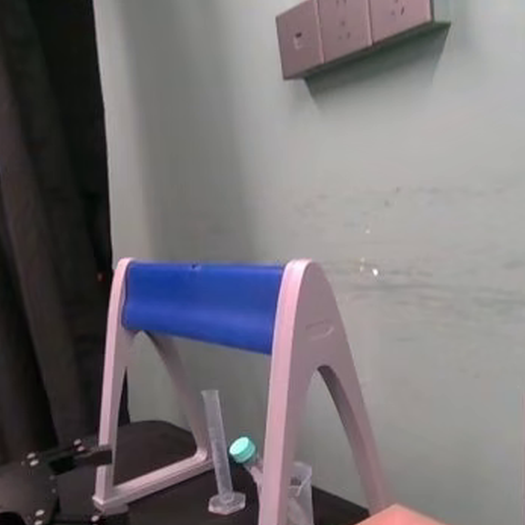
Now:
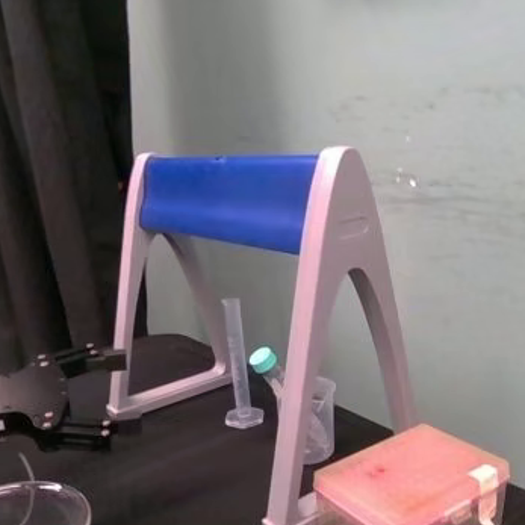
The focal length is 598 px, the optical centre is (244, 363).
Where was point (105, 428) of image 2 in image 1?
[94, 524]
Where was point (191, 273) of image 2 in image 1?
[171, 365]
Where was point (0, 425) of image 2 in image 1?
out of view
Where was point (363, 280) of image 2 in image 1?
[331, 375]
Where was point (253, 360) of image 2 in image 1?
[233, 450]
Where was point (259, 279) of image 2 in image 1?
[236, 361]
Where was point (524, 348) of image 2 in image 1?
[489, 423]
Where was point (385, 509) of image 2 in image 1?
out of view
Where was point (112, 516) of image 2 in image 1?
out of view
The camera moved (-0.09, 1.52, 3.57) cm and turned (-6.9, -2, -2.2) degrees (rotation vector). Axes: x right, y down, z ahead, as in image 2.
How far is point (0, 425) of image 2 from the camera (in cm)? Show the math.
In image 1: out of view, so can't triangulate
Estimated depth ≈ 43.9 cm
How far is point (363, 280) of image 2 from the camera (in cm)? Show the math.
In image 1: (331, 375)
Lens distortion: small
Corrected for the turn = (331, 375) rotated by (6.9, 2, 2.2) degrees = (354, 306)
Parallax in y = 306 − 280 = 26 px
Pixels from centre = 306 − 363 = -57 px
Depth = (focal length × move down − pixels from centre × move ahead) / parallax = (598 × 1.52 − (-57) × 3.57) / 26 = (908.96 − (-203.49)) / 26 = 1112.45 / 26 = 42.8 cm
